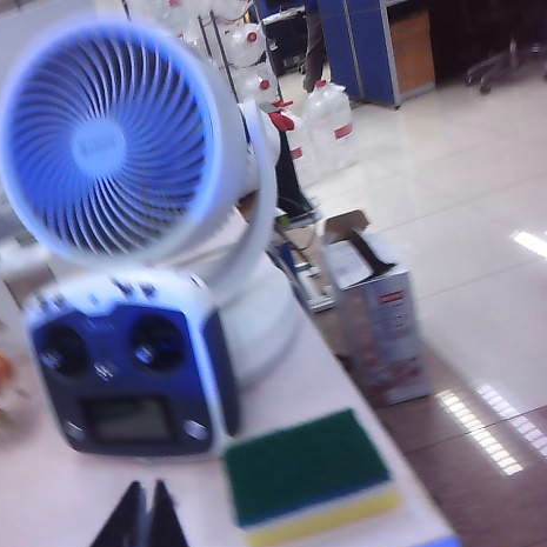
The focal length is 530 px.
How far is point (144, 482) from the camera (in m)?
0.440
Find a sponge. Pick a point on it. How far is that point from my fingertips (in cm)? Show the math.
Where the fingertips would meet: at (146, 488), depth ≈ 9.6 cm
Sponge: at (313, 477), depth ≈ 35.4 cm
Forward = object depth − fingertip depth = 35.4 − 9.6 = 25.8 cm
Right of the fingertips ≈ 8.6 cm
Down from the fingertips ≈ 9.2 cm
Straight-line distance = √(forward² + right² + down²) = √(25.8² + 8.6² + 9.2²) = 28.7 cm
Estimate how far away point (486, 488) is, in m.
1.099
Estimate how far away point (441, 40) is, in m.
3.708
